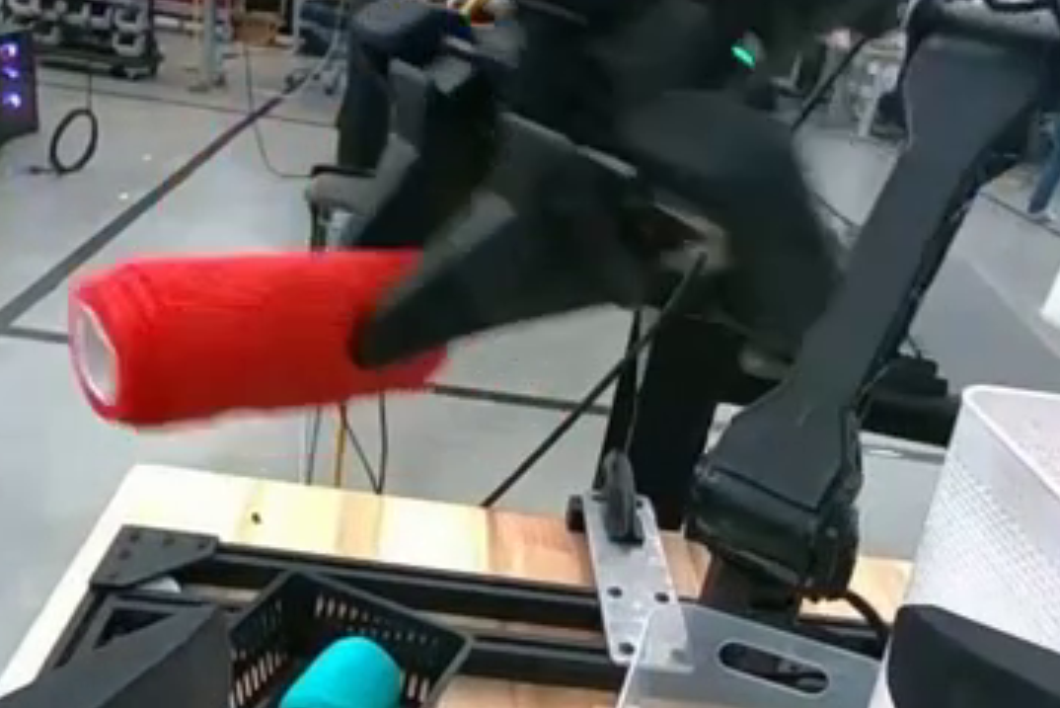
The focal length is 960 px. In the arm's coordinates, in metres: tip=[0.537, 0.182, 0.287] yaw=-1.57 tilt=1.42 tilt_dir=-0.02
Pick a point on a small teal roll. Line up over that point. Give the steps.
Small teal roll: at (341, 697)
Where the gripper would land: below the image
Offset right in the image ≈ -0.046 m
Offset up in the image ≈ 0.258 m
Image right, in the arm's axes = (cos(yaw), sin(yaw)) = (cos(-1.57), sin(-1.57)) = (0.001, -1.000)
Image up, in the arm's axes = (-sin(yaw), cos(yaw)) = (1.000, 0.001)
Move = offset right * image right + offset up * image up = -0.046 * (0.001, -1.000) + 0.258 * (1.000, 0.001) = (0.258, 0.046) m
New position = tip + move = (0.537, 0.182) + (0.258, 0.046) = (0.795, 0.228) m
Distance to move = sqrt(0.258^2 + 0.046^2) = 0.262 m
Lined up before moving (within 0.02 m)? 0.262 >= 0.02, so no
